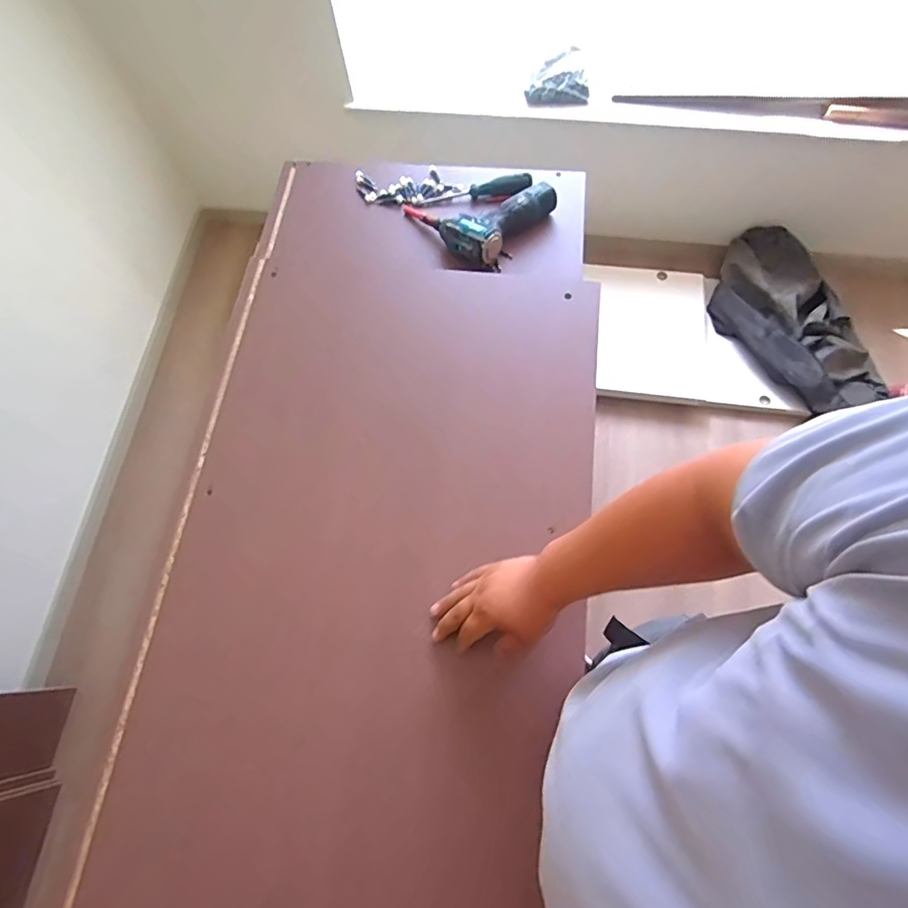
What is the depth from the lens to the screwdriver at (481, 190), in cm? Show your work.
Edges: (417, 207), (532, 180)
True span across the view ≈ 21.2 cm
Span in pixels = √((532 - 417)² + (207 - 180)²) = 118 px
Focal length ≈ 530 px
Depth = focal length · true span / span in pixels = 530 · 21.2 / 118 = 95.2 cm
